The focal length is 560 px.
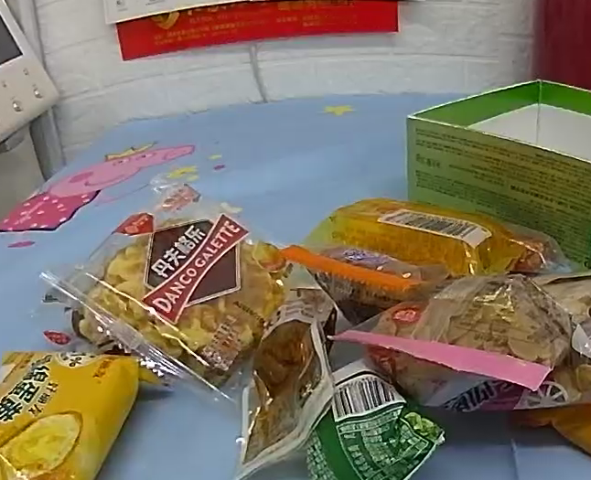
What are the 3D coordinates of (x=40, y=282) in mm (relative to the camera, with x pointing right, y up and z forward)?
(-179, -19, 370)

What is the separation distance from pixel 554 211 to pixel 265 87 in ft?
1.709

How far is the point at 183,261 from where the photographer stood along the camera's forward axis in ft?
0.860

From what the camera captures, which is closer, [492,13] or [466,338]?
[466,338]

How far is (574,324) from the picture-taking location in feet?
0.547

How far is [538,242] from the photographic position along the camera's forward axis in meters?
0.293

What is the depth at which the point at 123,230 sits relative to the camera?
262mm

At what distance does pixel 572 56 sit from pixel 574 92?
0.158 meters

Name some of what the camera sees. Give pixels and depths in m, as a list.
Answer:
- green packet (362, 463): 0.161 m
- yellow packet (24, 458): 0.170 m

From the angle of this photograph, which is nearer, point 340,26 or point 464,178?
point 464,178

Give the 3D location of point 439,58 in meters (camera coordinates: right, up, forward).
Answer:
(0.178, 0.249, 0.703)

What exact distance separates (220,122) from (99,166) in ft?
0.508

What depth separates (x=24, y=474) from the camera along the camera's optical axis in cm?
16.7

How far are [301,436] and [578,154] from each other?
41.5 cm

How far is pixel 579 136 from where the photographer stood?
0.463 metres

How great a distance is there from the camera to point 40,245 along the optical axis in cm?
43.0

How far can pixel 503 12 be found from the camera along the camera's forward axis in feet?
2.166

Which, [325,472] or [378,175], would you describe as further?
[378,175]
